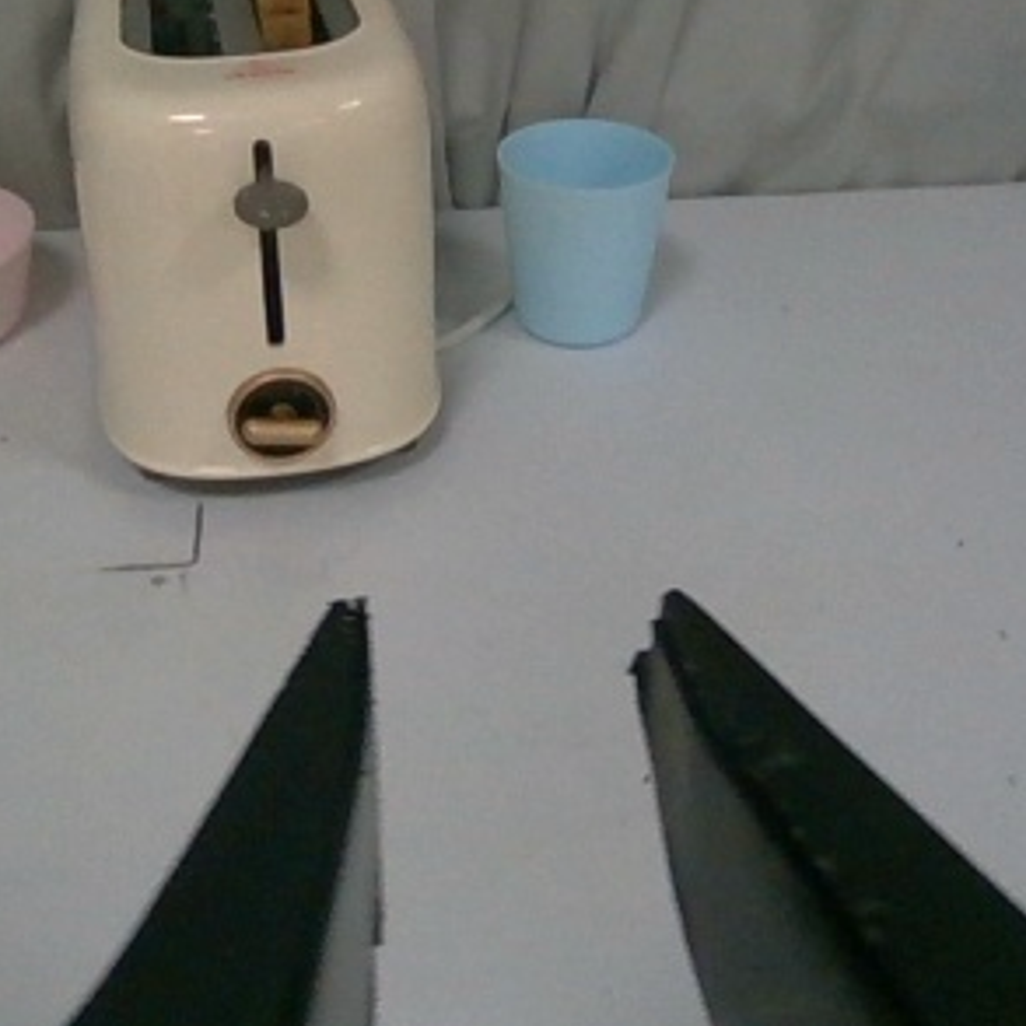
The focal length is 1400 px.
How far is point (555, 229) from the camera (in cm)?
60.3
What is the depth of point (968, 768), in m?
0.421
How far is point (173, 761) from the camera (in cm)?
42.9
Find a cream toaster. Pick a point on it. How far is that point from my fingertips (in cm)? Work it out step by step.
Where the fingertips would meet: pixel (443, 624), depth ≈ 10.0 cm
Cream toaster: pixel (250, 173), depth ≈ 46.9 cm
Forward = object depth - fingertip depth = 46.9 - 10.0 = 36.9 cm
Right of the fingertips ≈ -3.6 cm
Down from the fingertips ≈ -6.9 cm
Total distance = sqrt(forward^2 + right^2 + down^2) = sqrt(36.9^2 + (-3.6)^2 + (-6.9)^2) = 37.7 cm
